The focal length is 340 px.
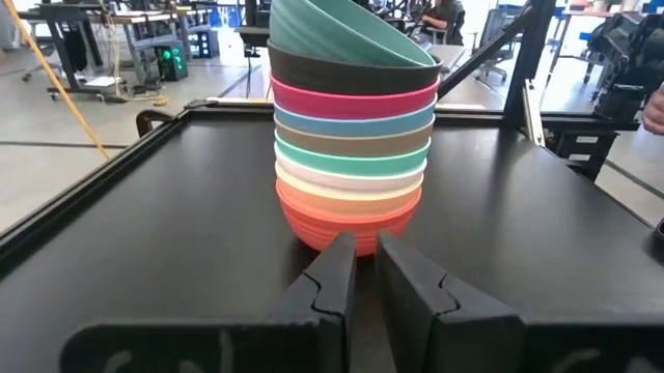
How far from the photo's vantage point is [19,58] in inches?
193.68

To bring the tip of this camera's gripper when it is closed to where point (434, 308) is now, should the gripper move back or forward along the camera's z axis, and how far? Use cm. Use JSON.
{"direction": "back", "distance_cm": 5.0}

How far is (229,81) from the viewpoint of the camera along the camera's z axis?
185.00 inches

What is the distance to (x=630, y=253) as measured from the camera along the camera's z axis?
1.221ft

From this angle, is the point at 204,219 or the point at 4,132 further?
the point at 4,132

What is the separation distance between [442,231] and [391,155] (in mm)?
178

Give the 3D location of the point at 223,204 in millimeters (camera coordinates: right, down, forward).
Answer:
(-147, 20, 444)

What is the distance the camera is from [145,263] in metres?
0.343

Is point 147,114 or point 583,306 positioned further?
point 147,114

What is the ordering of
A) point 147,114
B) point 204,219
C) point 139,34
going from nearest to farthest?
point 204,219, point 147,114, point 139,34

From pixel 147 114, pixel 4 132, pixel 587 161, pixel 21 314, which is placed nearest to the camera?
pixel 21 314

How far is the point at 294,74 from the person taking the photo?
0.803 feet

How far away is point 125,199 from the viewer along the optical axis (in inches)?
17.71

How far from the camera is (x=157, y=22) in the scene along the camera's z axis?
181.09 inches

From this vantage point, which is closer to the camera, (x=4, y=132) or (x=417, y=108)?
(x=417, y=108)

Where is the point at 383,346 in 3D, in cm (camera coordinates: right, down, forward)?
(3.9, 12.6, 26.7)

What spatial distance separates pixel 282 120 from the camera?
0.280 meters

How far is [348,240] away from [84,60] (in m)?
5.253

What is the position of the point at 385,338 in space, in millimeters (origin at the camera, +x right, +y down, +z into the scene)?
(42, 122, 274)

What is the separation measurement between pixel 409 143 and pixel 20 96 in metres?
5.379

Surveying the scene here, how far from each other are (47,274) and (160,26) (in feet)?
17.854

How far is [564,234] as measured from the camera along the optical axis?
39.9 centimetres

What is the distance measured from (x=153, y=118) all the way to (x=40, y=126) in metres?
3.477

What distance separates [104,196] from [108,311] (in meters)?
0.225

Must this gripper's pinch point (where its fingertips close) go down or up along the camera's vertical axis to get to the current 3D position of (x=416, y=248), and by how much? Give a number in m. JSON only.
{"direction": "down", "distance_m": 0.047}

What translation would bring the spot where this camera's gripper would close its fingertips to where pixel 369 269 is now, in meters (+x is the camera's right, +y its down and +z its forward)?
(0.026, 0.063, 0.232)

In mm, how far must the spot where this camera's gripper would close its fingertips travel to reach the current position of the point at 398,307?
32
